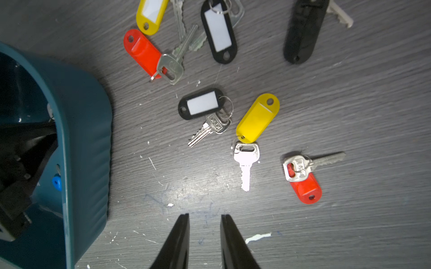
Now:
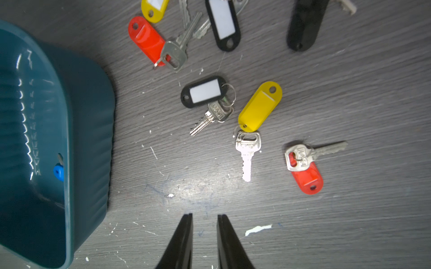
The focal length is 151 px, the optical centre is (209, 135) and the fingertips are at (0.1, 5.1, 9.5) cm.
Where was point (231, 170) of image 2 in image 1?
[230, 180]
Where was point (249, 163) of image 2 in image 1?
[247, 173]
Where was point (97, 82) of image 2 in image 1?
[93, 96]
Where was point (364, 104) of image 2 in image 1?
[362, 115]
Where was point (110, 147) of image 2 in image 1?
[109, 158]
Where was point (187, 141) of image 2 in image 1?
[185, 152]
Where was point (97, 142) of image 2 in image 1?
[97, 153]
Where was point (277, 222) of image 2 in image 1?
[276, 230]
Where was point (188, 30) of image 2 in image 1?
[184, 42]
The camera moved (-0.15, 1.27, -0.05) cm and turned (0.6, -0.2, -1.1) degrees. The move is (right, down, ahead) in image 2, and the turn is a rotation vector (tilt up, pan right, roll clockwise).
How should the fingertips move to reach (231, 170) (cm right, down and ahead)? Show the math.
In image 1: (230, 180)
Lens distortion: small
With the camera's turn undone = (230, 180) rotated by (-0.6, 0.2, 1.1) degrees = (230, 182)
Shift in y = 182 - 170 = 12 px
Pixels from centre = 182 - 135 = 47 px
Depth = (focal length * move down - pixels from centre * move ahead) / shift = (151 * 1.27 - 47 * (-0.05)) / 12 = (191.77 - (-2.35)) / 12 = 194.12 / 12 = 16.2 cm
Right of the camera: about 2.4 cm
Down from the camera: about 3.5 cm
Offset = (right, down, depth) - fingertips = (2.4, 3.5, 16.2) - (0.1, 5.1, 9.5) = (2.3, -1.6, 6.7) cm
Between the fingers? no
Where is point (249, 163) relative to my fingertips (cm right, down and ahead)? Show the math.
In image 1: (247, 173)
Lens distortion: small
With the camera's turn undone = (247, 173) rotated by (-0.6, 0.2, 1.1) degrees = (247, 175)
Shift in y = 175 - 163 = 12 px
Pixels from centre = 175 - 135 = 40 px
Depth = (focal length * move down - pixels from centre * move ahead) / shift = (151 * 1.27 - 40 * (-0.05)) / 12 = (191.77 - (-2)) / 12 = 193.77 / 12 = 16.1 cm
Right of the camera: about 4.2 cm
Down from the camera: about 2.8 cm
Offset = (right, down, depth) - fingertips = (4.2, 2.8, 16.1) - (0.1, 5.1, 9.5) = (4.1, -2.3, 6.6) cm
Between the fingers? no
